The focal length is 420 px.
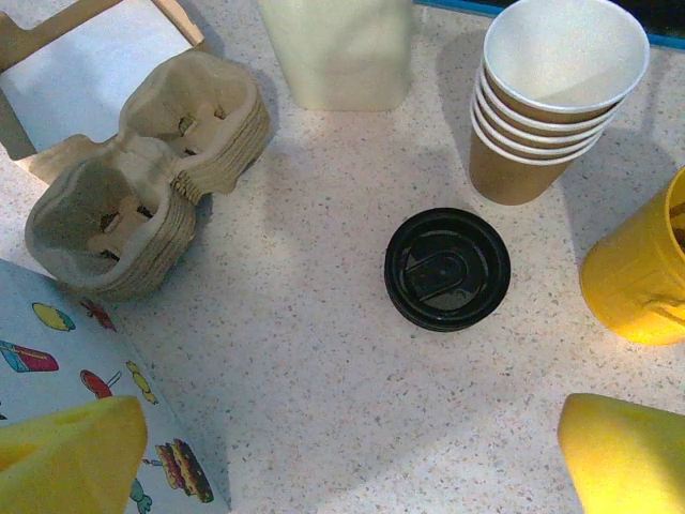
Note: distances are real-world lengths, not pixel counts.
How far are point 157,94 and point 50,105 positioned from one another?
0.198m

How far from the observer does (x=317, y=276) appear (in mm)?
356

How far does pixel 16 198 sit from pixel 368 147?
1.193 ft

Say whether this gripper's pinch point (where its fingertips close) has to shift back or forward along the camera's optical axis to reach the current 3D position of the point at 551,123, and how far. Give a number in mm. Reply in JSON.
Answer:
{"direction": "forward", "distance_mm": 142}

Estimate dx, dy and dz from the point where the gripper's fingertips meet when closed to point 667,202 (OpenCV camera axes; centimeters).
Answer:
(17.4, -6.6, 13.2)

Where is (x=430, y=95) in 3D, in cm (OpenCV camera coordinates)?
(8.5, -16.2, 40.9)

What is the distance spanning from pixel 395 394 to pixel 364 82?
266 mm

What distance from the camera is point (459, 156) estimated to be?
381 mm

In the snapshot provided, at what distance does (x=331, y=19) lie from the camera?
311mm

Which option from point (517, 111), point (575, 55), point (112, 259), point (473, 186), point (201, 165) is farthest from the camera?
point (473, 186)

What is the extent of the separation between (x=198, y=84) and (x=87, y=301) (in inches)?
8.07

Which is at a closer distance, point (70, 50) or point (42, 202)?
point (42, 202)

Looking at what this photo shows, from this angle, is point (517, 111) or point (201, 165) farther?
point (201, 165)

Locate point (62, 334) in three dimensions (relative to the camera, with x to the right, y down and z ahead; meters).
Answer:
(-0.179, 0.047, 0.264)

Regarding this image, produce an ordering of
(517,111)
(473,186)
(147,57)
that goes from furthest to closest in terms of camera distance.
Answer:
(147,57)
(473,186)
(517,111)

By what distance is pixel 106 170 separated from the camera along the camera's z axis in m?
0.336

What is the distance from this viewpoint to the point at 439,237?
1.055 feet

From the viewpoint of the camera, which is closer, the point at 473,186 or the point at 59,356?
the point at 59,356

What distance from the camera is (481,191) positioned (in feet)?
1.140

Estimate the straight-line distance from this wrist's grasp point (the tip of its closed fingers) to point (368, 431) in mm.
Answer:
234

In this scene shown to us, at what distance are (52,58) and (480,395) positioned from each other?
57.6 centimetres

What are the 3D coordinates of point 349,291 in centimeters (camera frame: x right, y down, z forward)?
(0.4, 2.5, 34.8)

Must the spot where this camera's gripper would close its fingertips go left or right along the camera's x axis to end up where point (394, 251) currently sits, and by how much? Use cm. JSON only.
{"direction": "right", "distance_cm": 3.6}

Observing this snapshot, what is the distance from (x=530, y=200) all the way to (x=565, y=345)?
11.8cm

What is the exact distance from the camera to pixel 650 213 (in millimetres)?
241

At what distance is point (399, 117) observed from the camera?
0.404 m

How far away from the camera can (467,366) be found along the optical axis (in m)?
0.316
